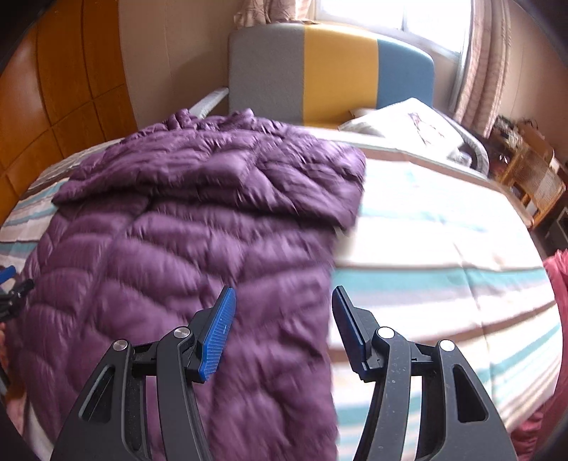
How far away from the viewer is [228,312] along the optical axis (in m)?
0.098

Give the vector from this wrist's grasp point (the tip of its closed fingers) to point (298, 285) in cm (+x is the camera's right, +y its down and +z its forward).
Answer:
(1.0, 0.3, 4.1)

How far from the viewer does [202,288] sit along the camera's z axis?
6.31 inches

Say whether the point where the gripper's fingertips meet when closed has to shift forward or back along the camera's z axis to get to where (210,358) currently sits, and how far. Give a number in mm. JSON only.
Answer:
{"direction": "back", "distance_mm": 64}

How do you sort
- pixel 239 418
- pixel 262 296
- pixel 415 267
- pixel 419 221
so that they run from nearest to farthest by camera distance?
pixel 239 418 → pixel 262 296 → pixel 415 267 → pixel 419 221

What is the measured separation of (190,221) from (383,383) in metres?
0.215

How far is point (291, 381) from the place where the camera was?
0.109m

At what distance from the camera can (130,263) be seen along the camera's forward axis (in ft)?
0.536

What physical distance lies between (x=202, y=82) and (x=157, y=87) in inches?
14.93

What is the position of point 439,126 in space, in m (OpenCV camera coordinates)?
(0.626, -0.440, 0.625)

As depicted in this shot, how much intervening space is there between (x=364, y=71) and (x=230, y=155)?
1.011 metres

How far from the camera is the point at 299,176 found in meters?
0.245

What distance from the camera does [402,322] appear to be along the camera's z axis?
165mm

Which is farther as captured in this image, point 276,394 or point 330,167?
point 330,167

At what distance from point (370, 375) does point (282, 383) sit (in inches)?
2.90

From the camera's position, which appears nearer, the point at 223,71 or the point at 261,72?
the point at 261,72

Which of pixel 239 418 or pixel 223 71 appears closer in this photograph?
pixel 239 418

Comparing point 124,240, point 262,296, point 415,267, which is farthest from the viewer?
point 415,267

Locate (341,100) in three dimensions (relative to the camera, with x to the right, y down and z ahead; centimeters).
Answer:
(28.7, -67.0, 90.4)

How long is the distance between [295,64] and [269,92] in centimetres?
19.5

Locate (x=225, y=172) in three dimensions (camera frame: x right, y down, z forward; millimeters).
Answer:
(-65, -70, 228)

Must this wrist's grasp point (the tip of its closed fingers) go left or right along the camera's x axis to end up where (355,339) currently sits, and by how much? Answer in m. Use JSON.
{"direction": "right", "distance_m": 0.025}

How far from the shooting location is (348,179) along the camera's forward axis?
0.251 metres

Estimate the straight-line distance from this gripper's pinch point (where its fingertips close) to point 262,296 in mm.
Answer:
36

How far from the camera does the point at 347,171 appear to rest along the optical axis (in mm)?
253

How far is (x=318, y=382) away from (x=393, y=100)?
123.4cm

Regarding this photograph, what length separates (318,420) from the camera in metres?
0.090
